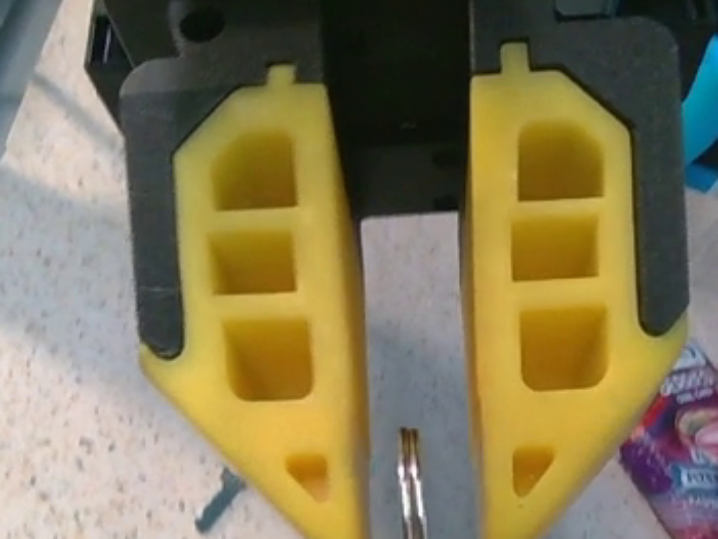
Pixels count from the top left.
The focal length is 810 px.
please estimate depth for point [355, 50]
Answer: The camera is 12.5 cm from point [355, 50].
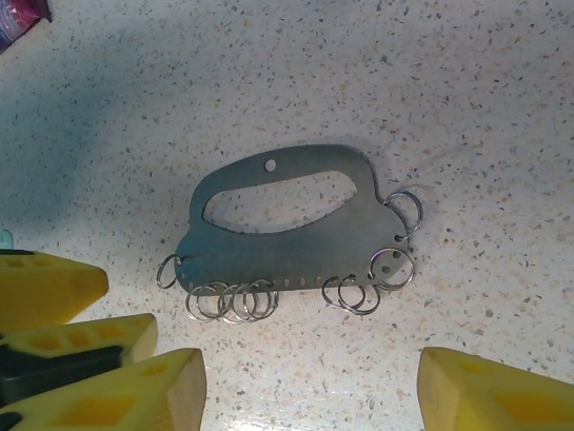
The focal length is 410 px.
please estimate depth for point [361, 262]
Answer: The camera is 22.2 cm from point [361, 262].
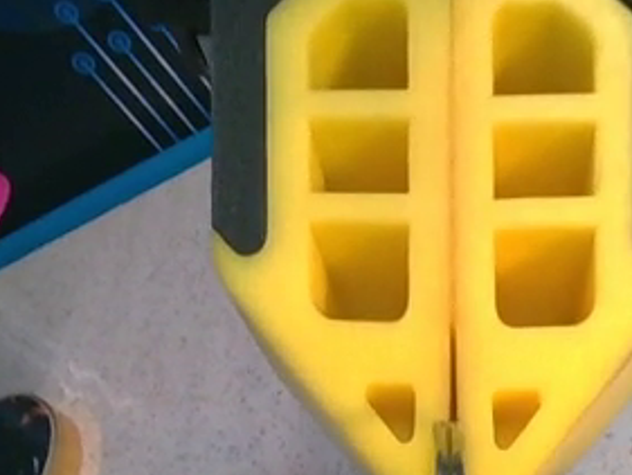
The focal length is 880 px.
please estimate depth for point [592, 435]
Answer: The camera is 8.9 cm from point [592, 435].
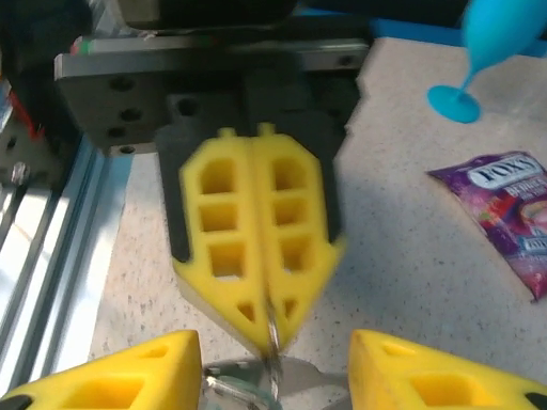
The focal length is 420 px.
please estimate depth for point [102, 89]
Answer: The camera is 12.2 cm from point [102, 89].
